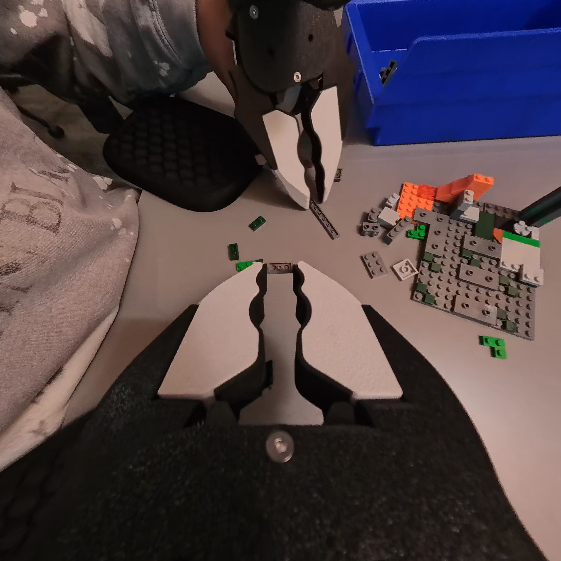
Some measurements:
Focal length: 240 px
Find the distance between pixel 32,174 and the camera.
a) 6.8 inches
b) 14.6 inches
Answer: a
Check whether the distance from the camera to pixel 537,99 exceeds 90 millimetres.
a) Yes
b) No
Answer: a
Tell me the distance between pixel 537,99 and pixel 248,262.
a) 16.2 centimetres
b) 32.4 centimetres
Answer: b
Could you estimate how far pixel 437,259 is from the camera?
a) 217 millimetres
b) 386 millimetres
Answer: a
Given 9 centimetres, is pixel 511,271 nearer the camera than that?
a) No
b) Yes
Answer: a
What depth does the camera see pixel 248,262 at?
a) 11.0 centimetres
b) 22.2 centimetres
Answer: b
